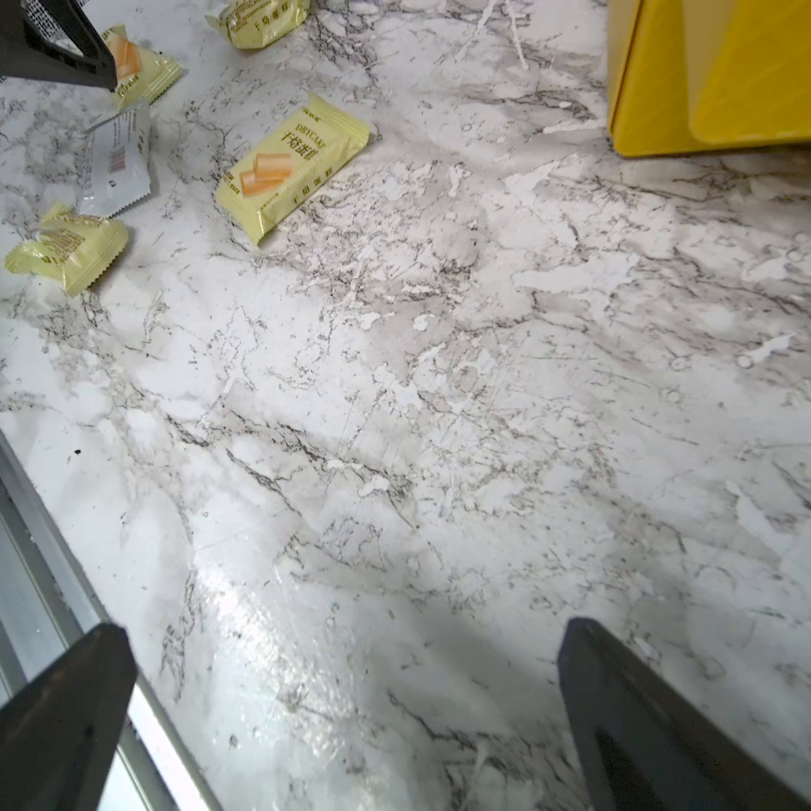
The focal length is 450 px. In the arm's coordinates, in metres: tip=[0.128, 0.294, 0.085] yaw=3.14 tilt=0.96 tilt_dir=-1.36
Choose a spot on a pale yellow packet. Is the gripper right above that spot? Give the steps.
Pale yellow packet: pixel (309, 147)
Spot straight below the gripper: (407, 648)
Error right in the image ~ -0.039 m
Error up in the image ~ 0.235 m
Image right, in the arm's axes = (cos(yaw), sin(yaw)) = (cos(3.14), sin(3.14)) = (-1.000, 0.002)
Image up, in the arm's axes = (-sin(yaw), cos(yaw)) = (-0.002, -1.000)
Move = error right * image right + error up * image up = -0.039 * (-1.000, 0.002) + 0.235 * (-0.002, -1.000) = (0.039, -0.235) m
New position = tip + move = (0.128, 0.294) + (0.039, -0.235) = (0.167, 0.059) m
Distance to move = sqrt(0.039**2 + (-0.235)**2) = 0.238 m
Lined up (within 0.02 m)? 0.238 >= 0.02, so no
